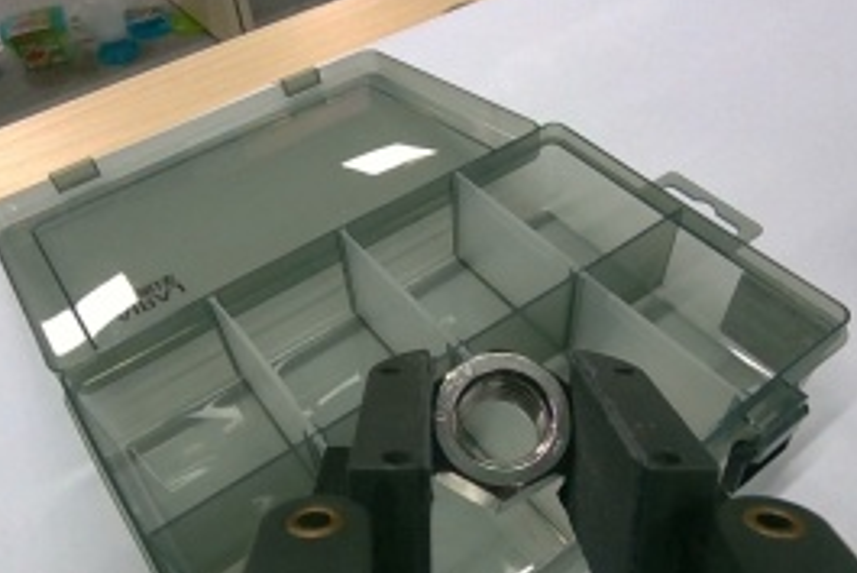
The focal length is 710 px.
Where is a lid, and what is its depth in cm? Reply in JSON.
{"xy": [150, 224], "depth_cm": 29.2}
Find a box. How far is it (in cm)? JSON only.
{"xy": [354, 224], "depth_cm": 23.7}
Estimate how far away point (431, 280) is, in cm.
27.3
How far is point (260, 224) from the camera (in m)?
0.293
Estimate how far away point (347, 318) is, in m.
0.262
